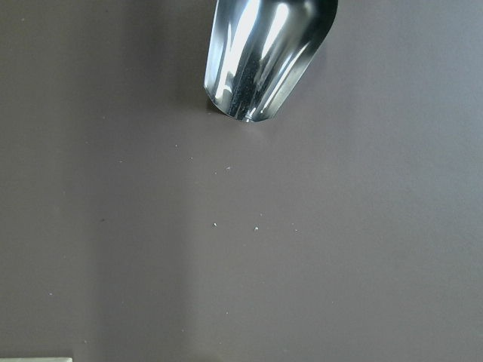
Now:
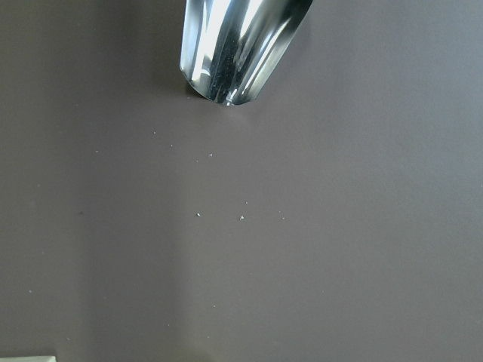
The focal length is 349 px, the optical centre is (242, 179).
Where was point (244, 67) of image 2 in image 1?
[264, 86]
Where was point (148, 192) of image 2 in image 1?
[167, 202]
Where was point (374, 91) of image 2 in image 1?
[385, 112]
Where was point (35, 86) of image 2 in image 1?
[64, 98]
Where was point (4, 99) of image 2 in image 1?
[35, 109]
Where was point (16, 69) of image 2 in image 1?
[47, 81]
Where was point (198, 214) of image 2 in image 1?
[214, 224]
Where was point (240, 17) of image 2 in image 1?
[261, 40]
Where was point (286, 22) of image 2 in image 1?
[305, 46]
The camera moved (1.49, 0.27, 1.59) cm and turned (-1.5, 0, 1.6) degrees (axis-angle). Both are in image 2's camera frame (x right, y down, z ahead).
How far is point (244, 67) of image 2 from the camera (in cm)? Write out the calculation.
In image 1: (264, 86)
Lens distortion: small
Corrected for the turn = (264, 86) rotated by (1.5, 0, -1.6) degrees = (261, 76)
Shift in x = 261 − 244 = 17 px
Pixels from centre = 261 − 242 = 19 px
Depth = (focal length × move right − pixels from centre × move ahead) ÷ shift = (349 × 1.49 − 19 × 1.59) ÷ 17 = (520.01 − 30.21) ÷ 17 = 489.8 ÷ 17 = 28.8 cm
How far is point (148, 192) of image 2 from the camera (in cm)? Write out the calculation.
In image 1: (167, 202)
Lens distortion: small
Corrected for the turn = (167, 202) rotated by (1.5, 0, -1.6) degrees = (168, 195)
Shift in x = 168 − 148 = 20 px
Pixels from centre = 168 − 242 = -74 px
Depth = (focal length × move right − pixels from centre × move ahead) ÷ shift = (349 × 1.49 − (-74) × 1.59) ÷ 20 = (520.01 − (-117.66)) ÷ 20 = 637.67 ÷ 20 = 31.9 cm
